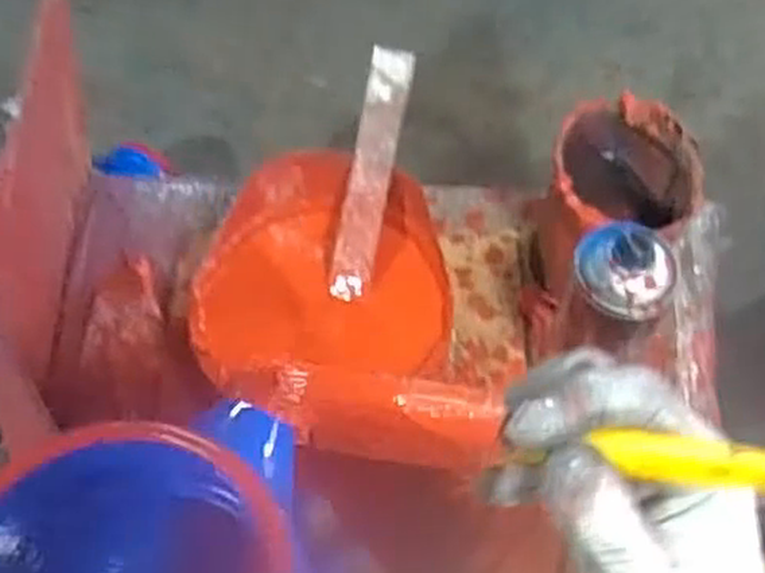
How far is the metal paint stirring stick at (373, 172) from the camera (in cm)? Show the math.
Opposite edges: (395, 50), (345, 301)
Physical span ~ 15.9 cm
Span in the image = sqrt((395 - 345)**2 + (301 - 50)**2) = 256 px
Focal length ~ 950 px
Depth = focal length * physical span / span in the image = 950 * 15.9 / 256 = 59.0 cm
